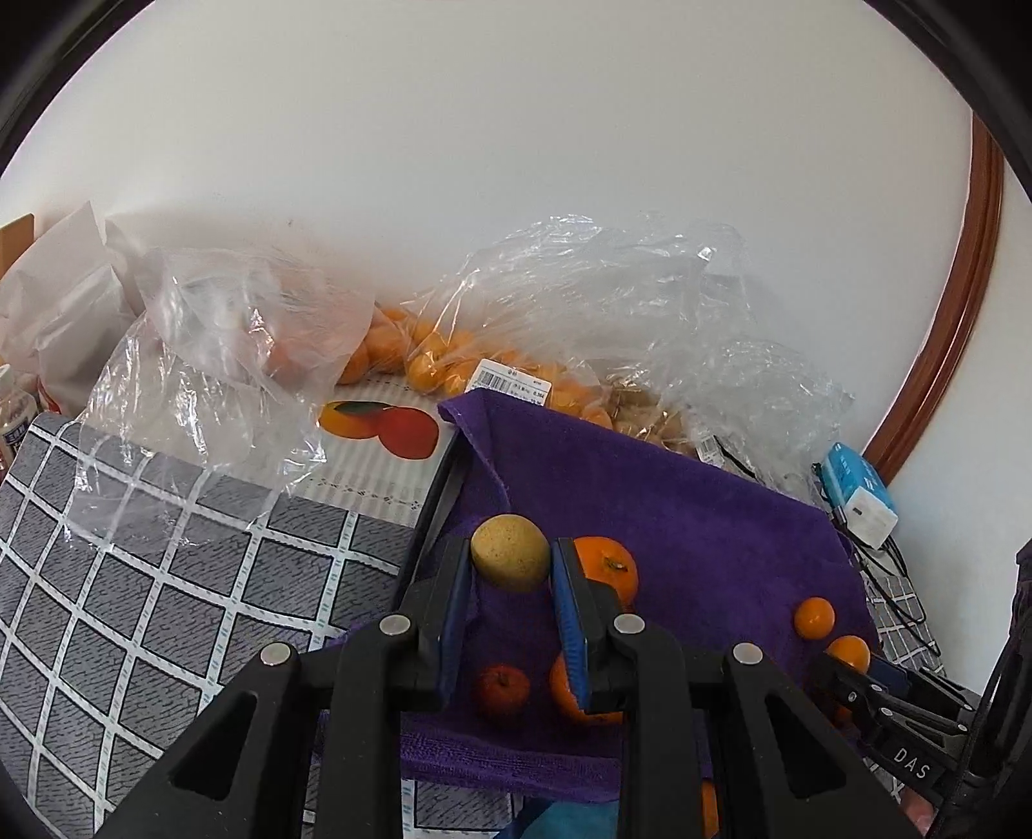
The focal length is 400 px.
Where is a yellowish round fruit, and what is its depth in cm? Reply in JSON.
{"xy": [510, 560], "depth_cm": 11.0}
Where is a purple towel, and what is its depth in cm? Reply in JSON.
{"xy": [678, 504], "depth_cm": 26.7}
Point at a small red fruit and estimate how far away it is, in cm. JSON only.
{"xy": [502, 692], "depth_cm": 12.5}
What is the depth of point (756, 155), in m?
0.25
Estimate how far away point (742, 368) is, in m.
0.33
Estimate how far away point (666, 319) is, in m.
0.33
